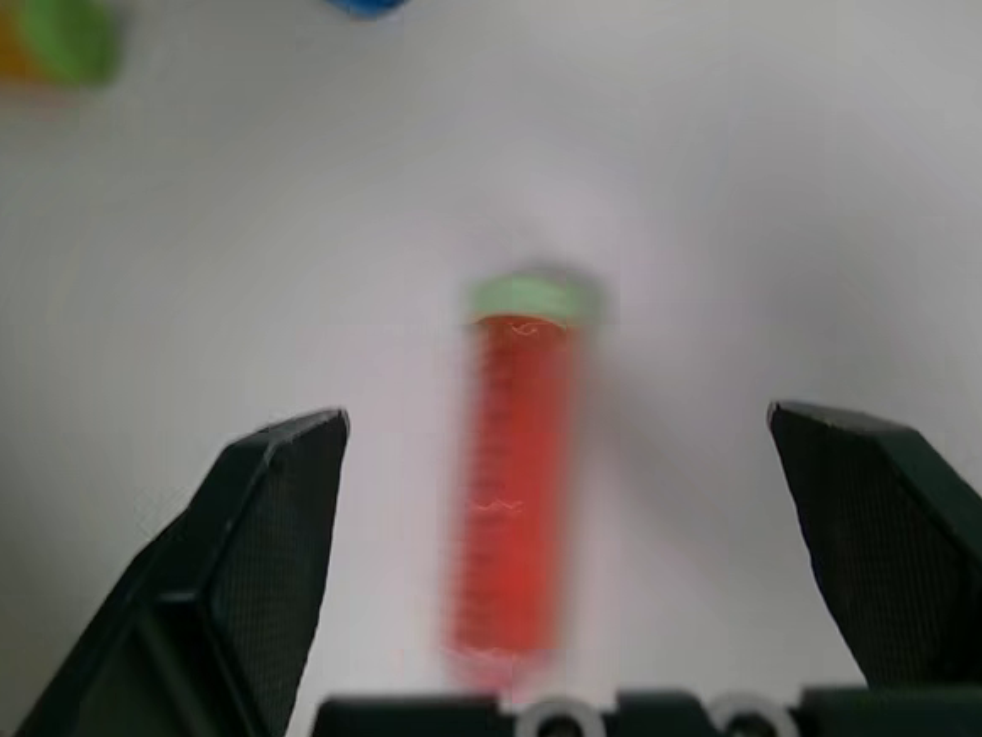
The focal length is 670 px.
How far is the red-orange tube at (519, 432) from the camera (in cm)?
17.8
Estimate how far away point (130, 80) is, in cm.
24.3
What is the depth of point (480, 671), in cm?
17.1
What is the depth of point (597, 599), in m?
0.18
